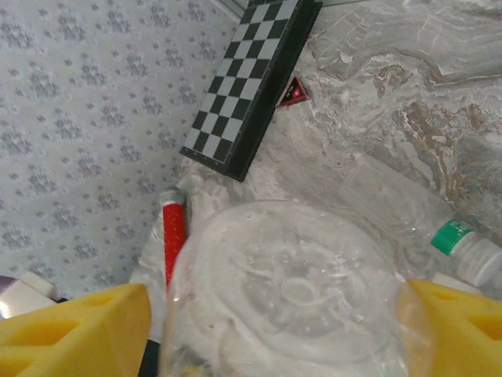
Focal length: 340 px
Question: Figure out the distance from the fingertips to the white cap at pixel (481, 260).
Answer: 25.6 cm

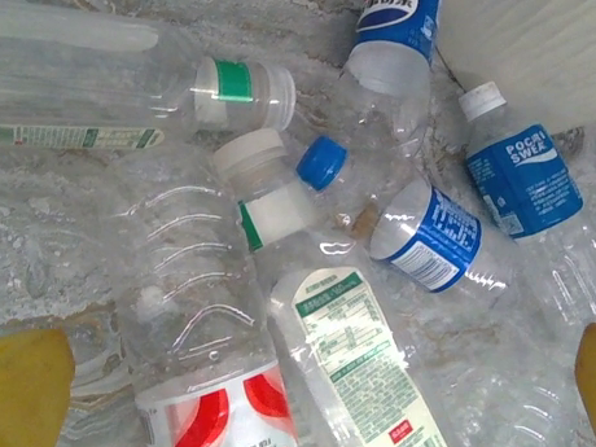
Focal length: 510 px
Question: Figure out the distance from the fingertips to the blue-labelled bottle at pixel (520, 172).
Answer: 30.2 cm

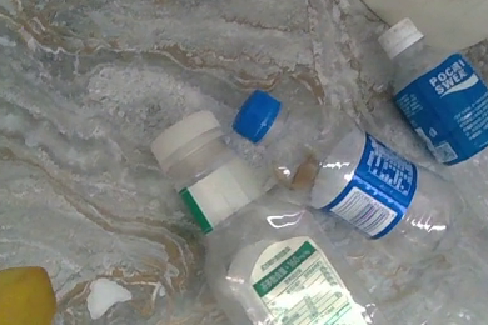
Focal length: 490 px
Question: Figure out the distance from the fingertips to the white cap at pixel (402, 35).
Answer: 31.1 cm

